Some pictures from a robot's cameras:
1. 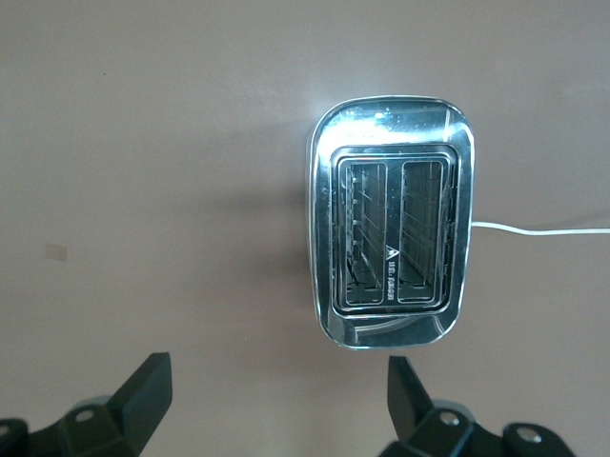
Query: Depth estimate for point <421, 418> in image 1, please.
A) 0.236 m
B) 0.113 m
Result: B) 0.113 m
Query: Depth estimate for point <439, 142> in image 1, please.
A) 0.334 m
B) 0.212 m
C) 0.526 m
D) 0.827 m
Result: A) 0.334 m
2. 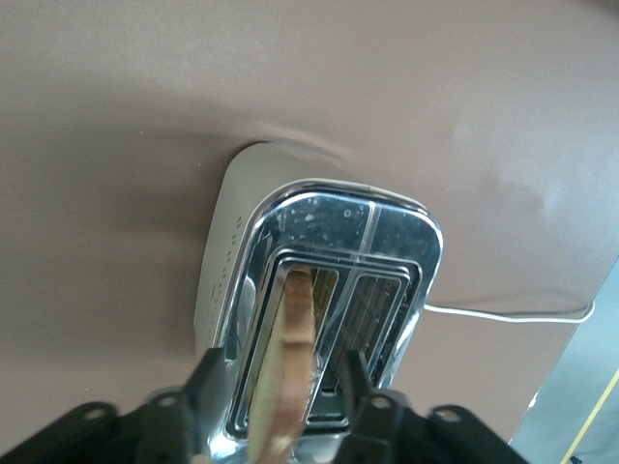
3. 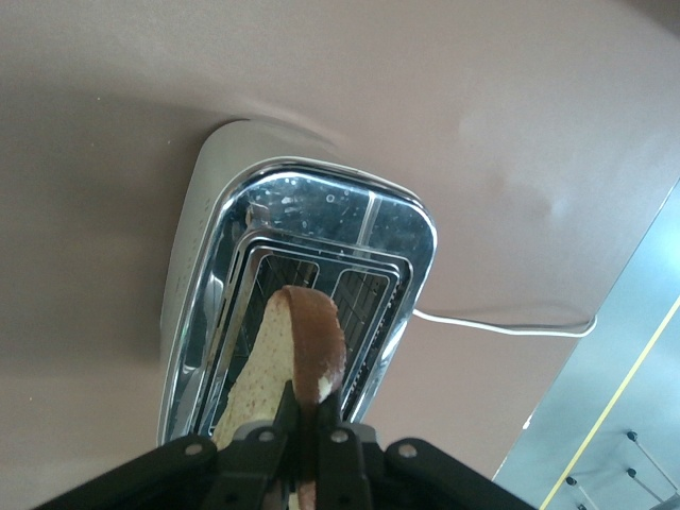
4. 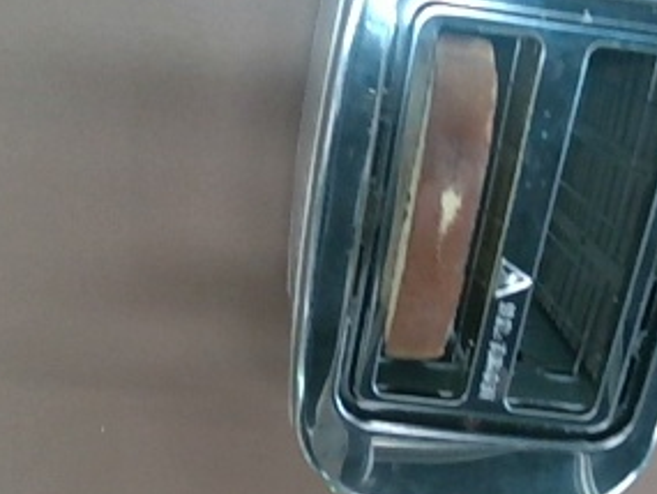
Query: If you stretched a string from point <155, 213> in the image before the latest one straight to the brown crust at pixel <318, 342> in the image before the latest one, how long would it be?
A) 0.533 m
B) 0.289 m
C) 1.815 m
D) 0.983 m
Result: B) 0.289 m
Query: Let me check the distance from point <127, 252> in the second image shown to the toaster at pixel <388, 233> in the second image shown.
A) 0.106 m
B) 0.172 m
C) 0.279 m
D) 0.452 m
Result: C) 0.279 m
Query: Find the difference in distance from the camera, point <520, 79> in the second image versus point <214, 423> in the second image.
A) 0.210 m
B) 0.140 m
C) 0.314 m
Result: C) 0.314 m
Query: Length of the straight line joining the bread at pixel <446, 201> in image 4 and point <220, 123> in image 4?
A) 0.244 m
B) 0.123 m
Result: A) 0.244 m
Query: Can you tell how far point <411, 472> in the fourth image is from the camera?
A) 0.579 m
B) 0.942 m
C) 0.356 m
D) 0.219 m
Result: C) 0.356 m
